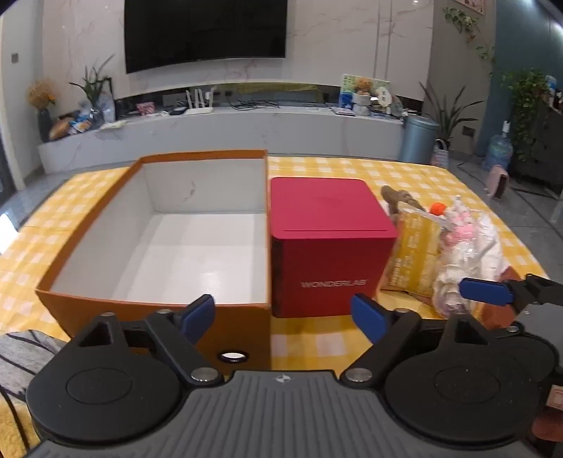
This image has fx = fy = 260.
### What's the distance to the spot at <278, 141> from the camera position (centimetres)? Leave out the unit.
175.4

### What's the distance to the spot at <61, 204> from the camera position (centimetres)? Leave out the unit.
50.7

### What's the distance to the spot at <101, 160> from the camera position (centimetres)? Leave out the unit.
172.1

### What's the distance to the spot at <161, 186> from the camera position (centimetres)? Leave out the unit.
41.6

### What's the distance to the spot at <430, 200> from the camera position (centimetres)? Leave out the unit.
54.3

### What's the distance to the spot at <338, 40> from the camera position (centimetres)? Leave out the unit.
151.6

